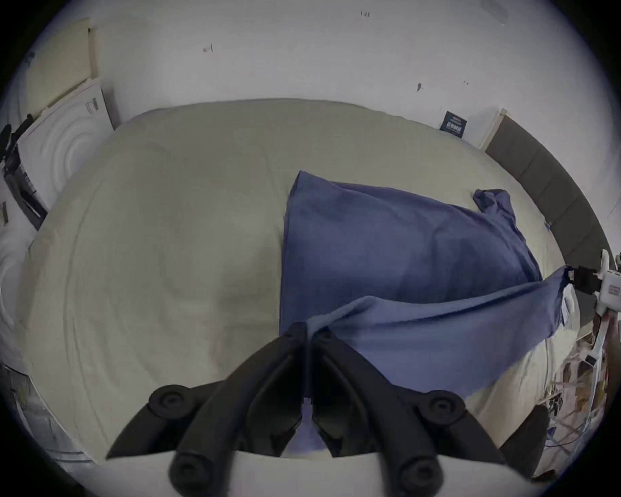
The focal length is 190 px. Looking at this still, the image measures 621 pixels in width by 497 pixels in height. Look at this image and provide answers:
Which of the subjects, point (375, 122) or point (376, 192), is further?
point (375, 122)

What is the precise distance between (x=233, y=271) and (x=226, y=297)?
0.03 meters

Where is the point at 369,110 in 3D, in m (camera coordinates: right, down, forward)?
(0.250, -0.578, 0.647)

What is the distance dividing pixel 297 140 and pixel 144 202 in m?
0.34

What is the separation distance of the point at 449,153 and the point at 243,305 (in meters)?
0.77

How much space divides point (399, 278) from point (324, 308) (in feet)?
0.31

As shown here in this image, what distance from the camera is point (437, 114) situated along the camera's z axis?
0.70 m

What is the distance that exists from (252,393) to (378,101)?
1.03 meters

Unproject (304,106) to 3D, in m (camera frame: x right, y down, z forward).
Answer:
(-0.020, -0.509, 0.566)

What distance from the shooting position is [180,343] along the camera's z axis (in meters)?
0.15

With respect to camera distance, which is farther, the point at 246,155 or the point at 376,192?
the point at 246,155

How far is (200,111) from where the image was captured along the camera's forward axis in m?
0.51

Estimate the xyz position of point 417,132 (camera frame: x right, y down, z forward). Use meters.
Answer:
(0.415, -0.450, 0.581)

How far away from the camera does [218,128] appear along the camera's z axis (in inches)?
15.78

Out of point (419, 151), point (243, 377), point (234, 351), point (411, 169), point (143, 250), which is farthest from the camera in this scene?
point (419, 151)

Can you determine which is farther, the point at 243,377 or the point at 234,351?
the point at 234,351

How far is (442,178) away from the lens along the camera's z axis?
0.39 metres

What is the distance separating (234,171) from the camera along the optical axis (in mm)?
296

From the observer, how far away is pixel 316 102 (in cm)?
62.2

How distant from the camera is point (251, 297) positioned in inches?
7.48

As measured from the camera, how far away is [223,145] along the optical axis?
0.35 m

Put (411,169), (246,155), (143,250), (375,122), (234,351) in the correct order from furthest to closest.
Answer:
(375,122), (411,169), (246,155), (143,250), (234,351)

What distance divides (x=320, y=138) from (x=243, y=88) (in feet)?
1.94
